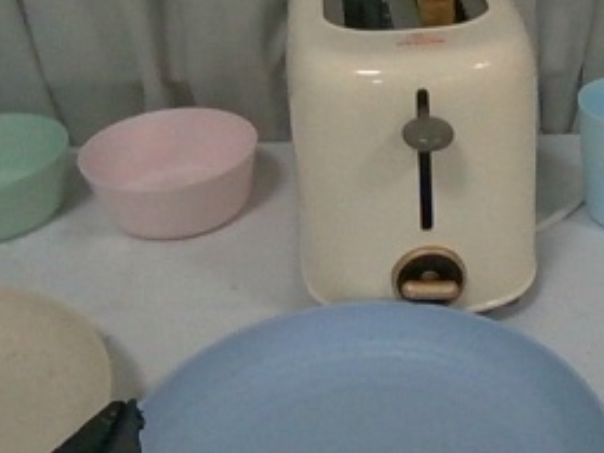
camera distance the spot at pixel (279, 206) minus the spot at pixel (501, 369) (mm): 185
the spot at pixel (3, 333) distance from the spot at pixel (501, 369) (mm): 278
the spot at pixel (3, 333) distance to camera (mm): 551
